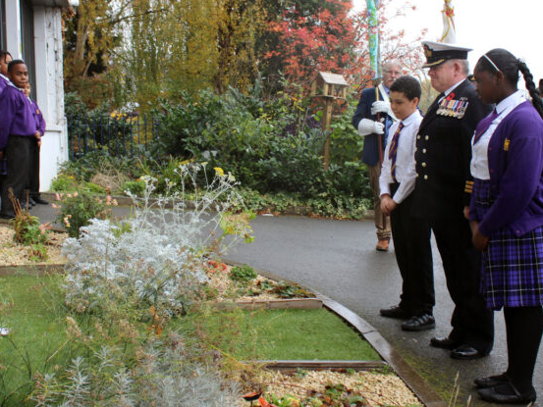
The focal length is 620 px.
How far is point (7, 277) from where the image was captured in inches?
214

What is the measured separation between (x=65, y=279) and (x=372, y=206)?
7.48 m

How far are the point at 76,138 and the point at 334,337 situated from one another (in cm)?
1241

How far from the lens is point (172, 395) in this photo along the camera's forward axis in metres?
2.18

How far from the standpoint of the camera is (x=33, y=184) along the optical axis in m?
9.28

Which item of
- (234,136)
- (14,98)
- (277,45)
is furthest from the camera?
(277,45)

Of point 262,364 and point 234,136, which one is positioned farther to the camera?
point 234,136

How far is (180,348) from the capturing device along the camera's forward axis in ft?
7.85

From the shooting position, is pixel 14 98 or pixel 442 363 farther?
pixel 14 98

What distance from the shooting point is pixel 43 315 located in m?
4.34

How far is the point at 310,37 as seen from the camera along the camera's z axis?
23.9m

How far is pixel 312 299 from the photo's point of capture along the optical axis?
5004mm

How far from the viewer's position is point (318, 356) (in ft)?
13.0

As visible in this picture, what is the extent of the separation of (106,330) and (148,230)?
2.35m

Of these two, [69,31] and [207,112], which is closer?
[207,112]

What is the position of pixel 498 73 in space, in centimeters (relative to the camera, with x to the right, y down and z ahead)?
(127, -73, 344)

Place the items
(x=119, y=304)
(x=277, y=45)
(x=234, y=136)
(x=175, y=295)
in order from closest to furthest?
(x=119, y=304) < (x=175, y=295) < (x=234, y=136) < (x=277, y=45)

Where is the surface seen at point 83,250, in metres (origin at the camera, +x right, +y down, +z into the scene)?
(-1.28, 0.32, 4.33)

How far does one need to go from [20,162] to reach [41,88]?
20.8ft

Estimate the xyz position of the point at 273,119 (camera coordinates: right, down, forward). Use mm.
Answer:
(44, -1777, 13086)

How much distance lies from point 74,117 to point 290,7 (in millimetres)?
15270

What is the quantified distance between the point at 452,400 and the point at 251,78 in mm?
21786

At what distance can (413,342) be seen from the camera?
4.50 m
